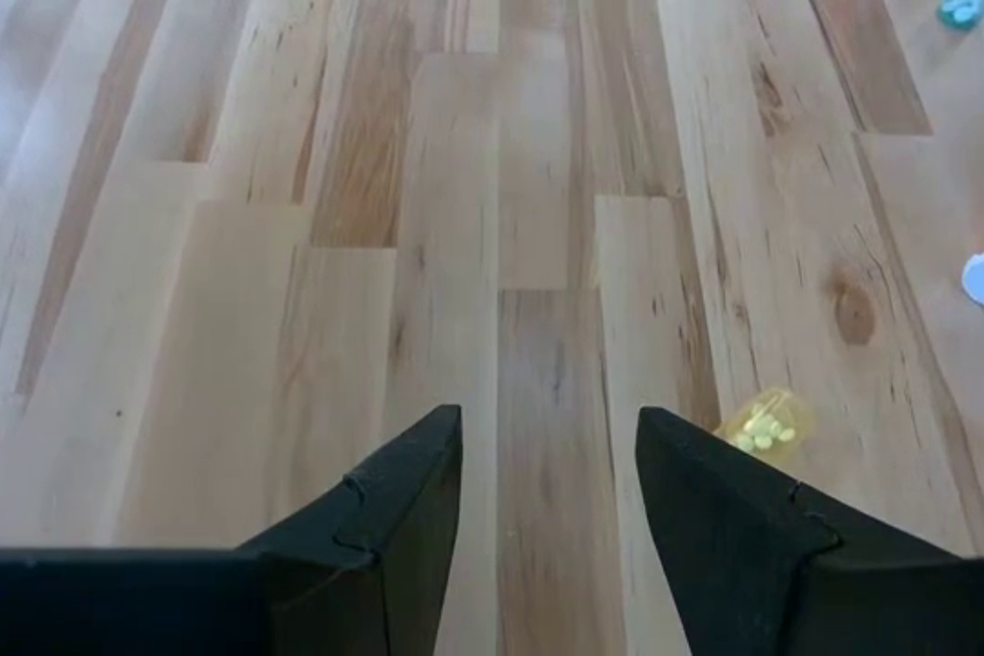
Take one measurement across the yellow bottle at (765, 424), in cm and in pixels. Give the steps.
Physical size ≈ 2.3 cm
Edge pixels: (746, 405), (789, 449)
Size in pixels = √((789 - 746)² + (449 - 405)²) = 62 px
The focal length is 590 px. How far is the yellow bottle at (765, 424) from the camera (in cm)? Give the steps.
Distance from the camera = focal length × physical size / size in pixels = 590 × 2.3 / 62 = 21.9 cm
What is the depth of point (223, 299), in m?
0.241
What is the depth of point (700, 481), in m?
0.080
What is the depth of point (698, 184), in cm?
27.5
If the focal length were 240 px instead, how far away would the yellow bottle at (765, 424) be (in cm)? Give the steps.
Distance from the camera = focal length × physical size / size in pixels = 240 × 2.3 / 62 = 8.9 cm
